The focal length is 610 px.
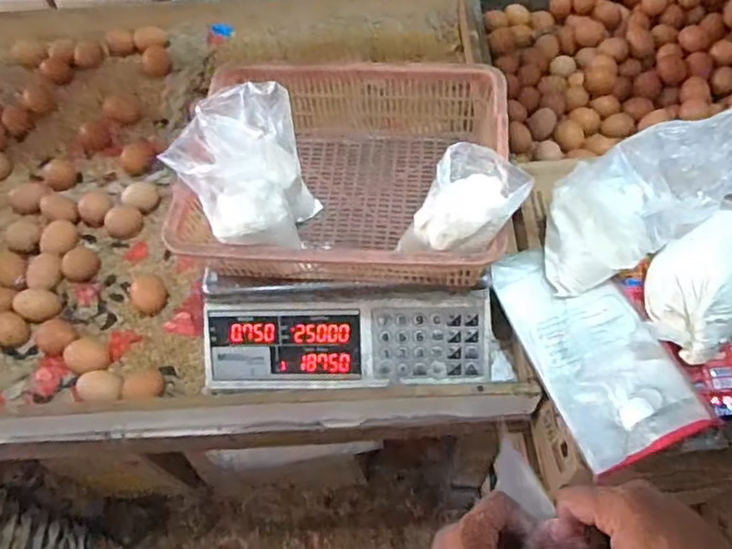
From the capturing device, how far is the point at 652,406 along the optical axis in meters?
0.579

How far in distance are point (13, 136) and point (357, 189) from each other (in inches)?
23.89

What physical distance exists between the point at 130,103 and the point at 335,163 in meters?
0.448

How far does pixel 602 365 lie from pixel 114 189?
0.713m

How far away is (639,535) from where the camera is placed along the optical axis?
0.347 meters

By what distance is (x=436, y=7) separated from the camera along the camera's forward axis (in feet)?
3.430

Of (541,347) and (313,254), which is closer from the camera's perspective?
(313,254)

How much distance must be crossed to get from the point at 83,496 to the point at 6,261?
0.685m

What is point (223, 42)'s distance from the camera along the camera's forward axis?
1.049 meters

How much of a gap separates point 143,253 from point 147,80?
0.339m

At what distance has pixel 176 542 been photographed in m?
1.340

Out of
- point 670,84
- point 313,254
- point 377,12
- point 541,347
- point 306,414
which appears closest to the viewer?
point 313,254

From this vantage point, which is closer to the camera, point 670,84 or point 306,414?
point 306,414

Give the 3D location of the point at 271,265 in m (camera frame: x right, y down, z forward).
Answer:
(-0.103, -0.010, 0.666)

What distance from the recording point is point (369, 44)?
1.018 m

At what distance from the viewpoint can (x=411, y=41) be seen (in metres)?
1.014

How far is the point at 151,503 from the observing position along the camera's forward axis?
1.371 meters

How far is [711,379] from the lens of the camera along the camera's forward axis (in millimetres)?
599

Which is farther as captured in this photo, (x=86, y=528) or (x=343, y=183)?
(x=86, y=528)

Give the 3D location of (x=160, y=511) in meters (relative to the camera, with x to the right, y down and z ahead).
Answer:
(-0.456, 0.529, 1.364)

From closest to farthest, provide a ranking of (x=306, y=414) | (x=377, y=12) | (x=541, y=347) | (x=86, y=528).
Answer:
(x=541, y=347) → (x=306, y=414) → (x=377, y=12) → (x=86, y=528)

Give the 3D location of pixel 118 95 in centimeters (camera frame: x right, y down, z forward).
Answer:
(-40.8, -29.5, 101.3)

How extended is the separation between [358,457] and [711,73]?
1.025 meters
